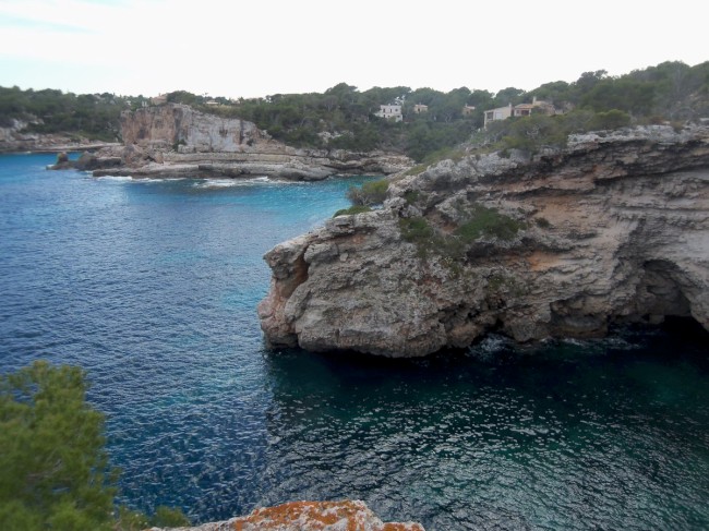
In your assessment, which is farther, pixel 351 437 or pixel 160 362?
pixel 160 362

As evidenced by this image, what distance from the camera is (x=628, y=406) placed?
25.7 m

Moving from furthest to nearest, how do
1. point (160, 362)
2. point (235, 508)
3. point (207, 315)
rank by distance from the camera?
point (207, 315) → point (160, 362) → point (235, 508)

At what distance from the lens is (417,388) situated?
27.7 metres

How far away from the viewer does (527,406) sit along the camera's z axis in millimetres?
25844

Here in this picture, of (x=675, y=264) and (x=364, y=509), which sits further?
(x=675, y=264)

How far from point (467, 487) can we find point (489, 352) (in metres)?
12.4

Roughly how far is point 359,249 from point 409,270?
337 cm

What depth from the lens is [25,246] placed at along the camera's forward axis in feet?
178

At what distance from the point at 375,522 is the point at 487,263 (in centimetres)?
2548

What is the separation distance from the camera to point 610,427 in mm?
23906

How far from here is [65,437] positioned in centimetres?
992

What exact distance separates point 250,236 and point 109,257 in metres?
15.4

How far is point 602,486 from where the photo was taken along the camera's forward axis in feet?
66.4

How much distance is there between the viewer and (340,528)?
9.93m

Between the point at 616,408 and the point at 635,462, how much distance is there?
14.3ft

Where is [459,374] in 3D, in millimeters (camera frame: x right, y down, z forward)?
(5885, 6099, 29062)

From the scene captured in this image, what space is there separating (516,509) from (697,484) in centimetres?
748

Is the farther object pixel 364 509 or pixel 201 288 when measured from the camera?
pixel 201 288

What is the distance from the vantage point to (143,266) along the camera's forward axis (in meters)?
48.1

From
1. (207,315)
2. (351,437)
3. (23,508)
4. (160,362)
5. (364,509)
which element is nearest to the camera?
(23,508)

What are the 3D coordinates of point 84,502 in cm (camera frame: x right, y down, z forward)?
(-506, 443, 973)

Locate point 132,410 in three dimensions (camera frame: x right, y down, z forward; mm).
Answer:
(-10903, 7126, 25531)
